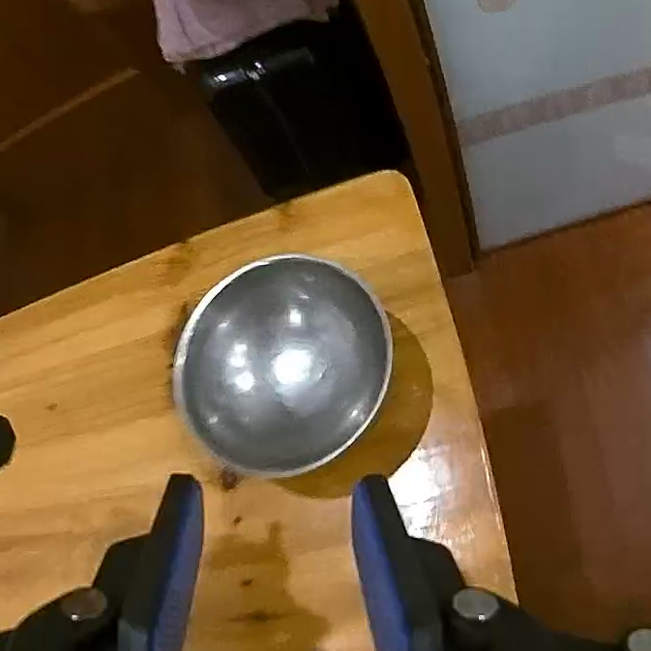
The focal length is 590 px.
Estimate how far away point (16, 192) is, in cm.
154.8
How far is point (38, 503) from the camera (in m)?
0.381
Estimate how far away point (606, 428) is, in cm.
83.9
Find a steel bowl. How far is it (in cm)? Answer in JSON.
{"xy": [281, 367], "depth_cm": 30.8}
